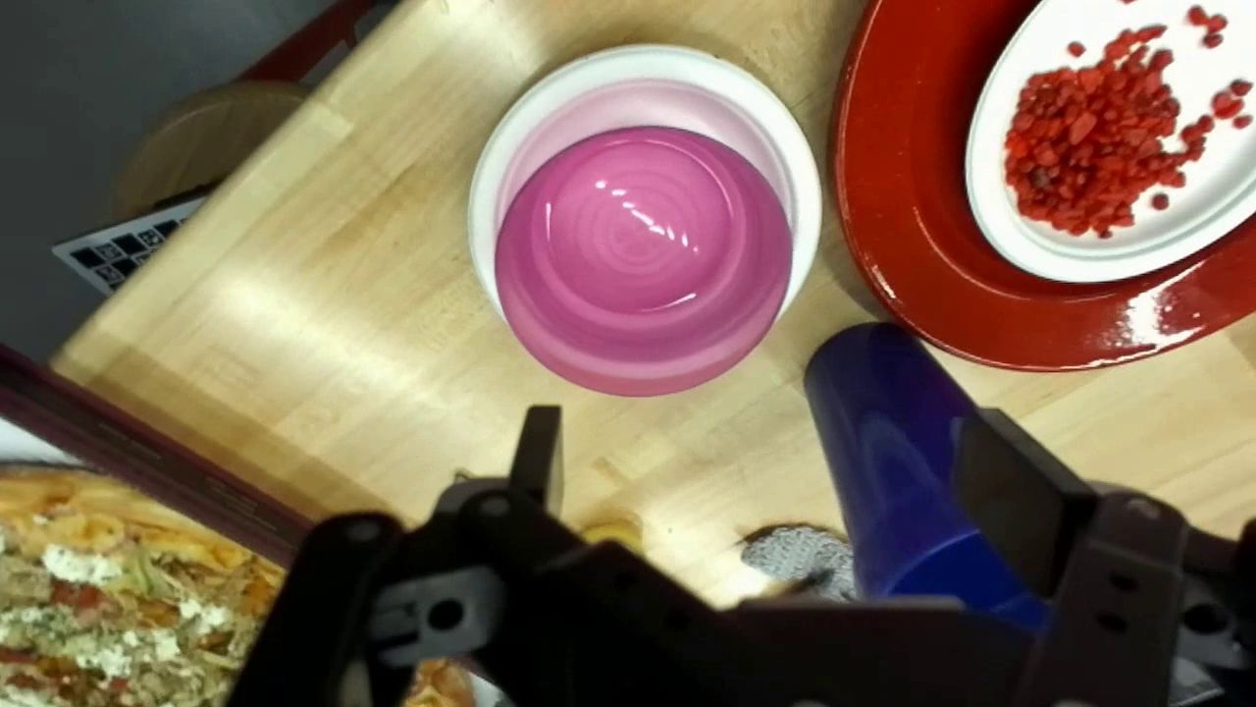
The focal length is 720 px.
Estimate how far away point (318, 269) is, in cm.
34.2
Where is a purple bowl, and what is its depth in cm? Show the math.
Pixel: (643, 239)
Edges: (496, 262), (790, 262)
Span in the image = 790 - 496 = 294 px
Physical span: about 13.1 cm
Depth = focal length * physical span / span in the image = 720 * 13.1 / 294 = 32.1 cm
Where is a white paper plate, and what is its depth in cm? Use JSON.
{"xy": [1214, 204], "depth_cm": 32.2}
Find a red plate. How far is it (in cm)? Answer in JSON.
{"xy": [1005, 317], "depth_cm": 34.2}
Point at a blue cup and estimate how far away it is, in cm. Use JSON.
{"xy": [891, 406], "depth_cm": 30.8}
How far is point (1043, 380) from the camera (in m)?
0.385
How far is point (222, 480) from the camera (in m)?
0.396
